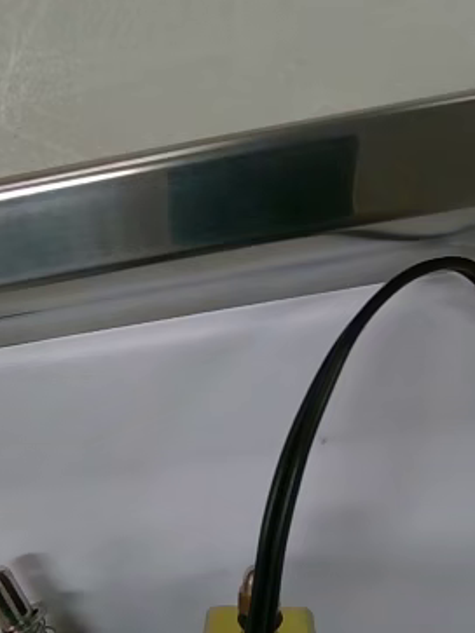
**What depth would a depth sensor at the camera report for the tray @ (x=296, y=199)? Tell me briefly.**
7.8 centimeters.

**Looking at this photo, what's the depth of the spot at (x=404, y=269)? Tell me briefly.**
10.5 centimeters.

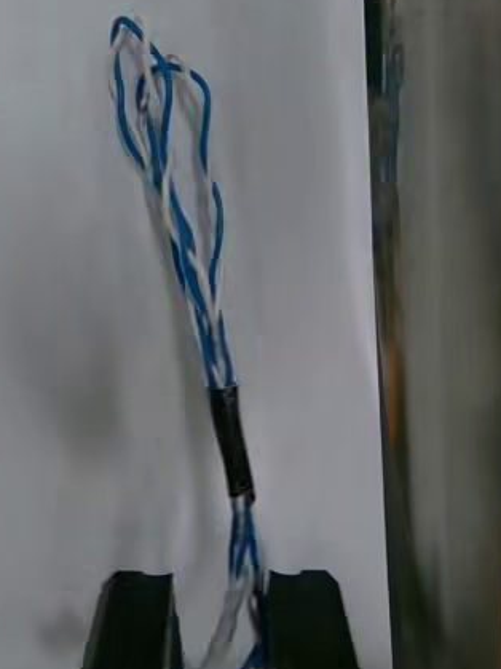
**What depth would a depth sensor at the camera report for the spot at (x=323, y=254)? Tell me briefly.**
11.7 centimeters.

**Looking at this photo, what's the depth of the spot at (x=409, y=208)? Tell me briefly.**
11.1 centimeters.

